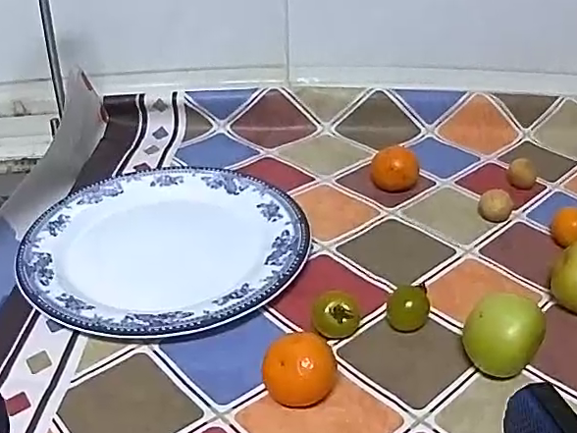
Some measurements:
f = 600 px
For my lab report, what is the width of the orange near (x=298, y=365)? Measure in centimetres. Approx. 4.0 cm
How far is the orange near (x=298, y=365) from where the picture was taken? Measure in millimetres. Approx. 310 mm
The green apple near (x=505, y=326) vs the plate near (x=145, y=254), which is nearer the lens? The green apple
